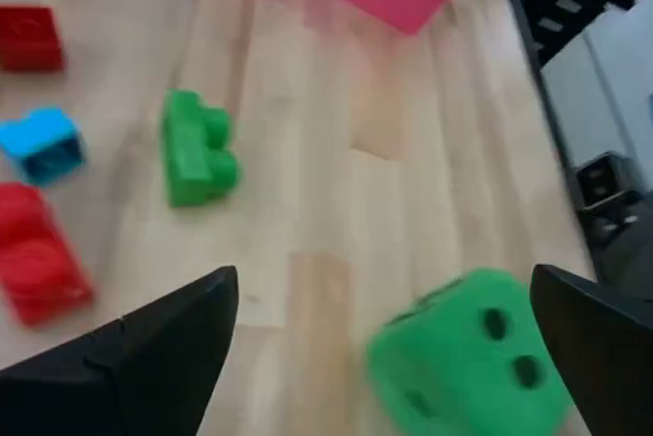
If this photo were rotated 180 degrees, would the red two-stud brick at pixel (24,32) end up right of centre?
Answer: Yes.
If this image loads line by line from the top down, which of the small blue brick at pixel (36,140) or the red two-stud brick at pixel (24,32) appears on screen first?
Answer: The red two-stud brick.
